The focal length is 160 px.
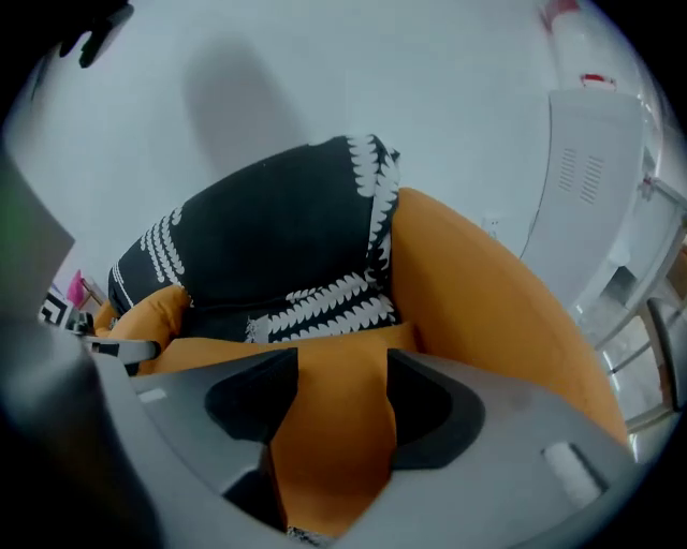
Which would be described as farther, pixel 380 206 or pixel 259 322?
pixel 259 322

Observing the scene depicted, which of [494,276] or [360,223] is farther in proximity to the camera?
[360,223]

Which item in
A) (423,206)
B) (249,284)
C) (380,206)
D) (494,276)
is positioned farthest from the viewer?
(249,284)

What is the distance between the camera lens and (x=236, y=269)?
1.054 feet

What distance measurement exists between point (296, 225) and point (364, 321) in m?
0.205

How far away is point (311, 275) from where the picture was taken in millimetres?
319

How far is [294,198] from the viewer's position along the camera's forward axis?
0.263m

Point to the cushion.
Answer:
(334, 428)

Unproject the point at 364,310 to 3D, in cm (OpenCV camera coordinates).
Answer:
(3.5, 6.7, 27.6)

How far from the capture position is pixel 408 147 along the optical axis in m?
0.270

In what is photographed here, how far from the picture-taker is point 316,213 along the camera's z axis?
0.885 ft

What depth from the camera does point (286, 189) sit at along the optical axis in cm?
25.8

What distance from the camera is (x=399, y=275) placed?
0.760 ft

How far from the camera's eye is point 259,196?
0.867 feet

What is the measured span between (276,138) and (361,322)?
388mm

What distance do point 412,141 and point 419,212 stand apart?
20.4 centimetres

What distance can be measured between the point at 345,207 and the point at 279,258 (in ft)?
0.524

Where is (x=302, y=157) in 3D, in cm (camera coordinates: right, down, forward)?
(-7.3, -19.8, 24.0)
